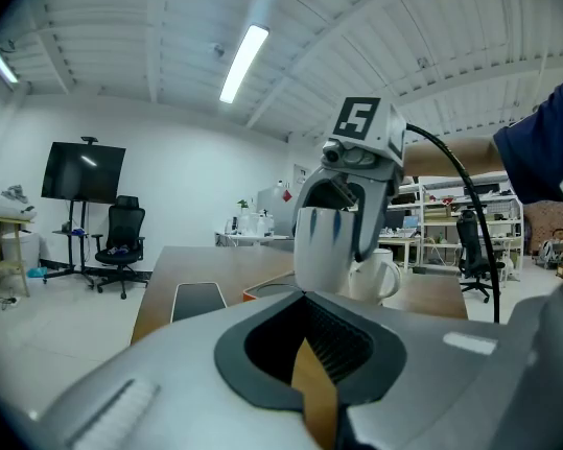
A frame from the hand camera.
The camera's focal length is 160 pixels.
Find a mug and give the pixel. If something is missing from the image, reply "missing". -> (378,276)
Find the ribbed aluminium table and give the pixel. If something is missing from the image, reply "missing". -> missing
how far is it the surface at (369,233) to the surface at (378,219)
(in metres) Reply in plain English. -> Estimated: 0.02 m.
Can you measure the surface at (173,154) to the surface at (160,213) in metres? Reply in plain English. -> approx 0.98 m
